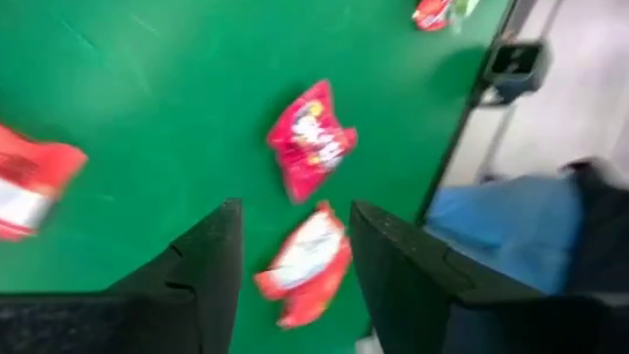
is it lined up with the red candy pack at pixel (311,141) within 4.3 centimetres or not
(Y/N) Y
How far forward must the end effector still travel before its fingertips draw level with the red candy pack at pixel (311,141)? [cm] No need to be exact. Just the number. 14
